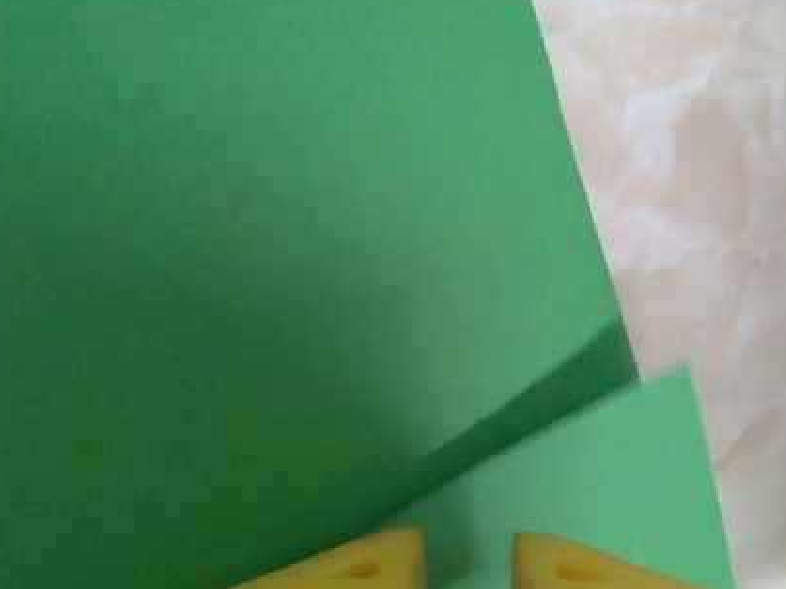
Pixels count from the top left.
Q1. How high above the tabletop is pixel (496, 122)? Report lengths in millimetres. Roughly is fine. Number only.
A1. 0

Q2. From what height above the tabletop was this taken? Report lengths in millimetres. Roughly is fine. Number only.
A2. 86

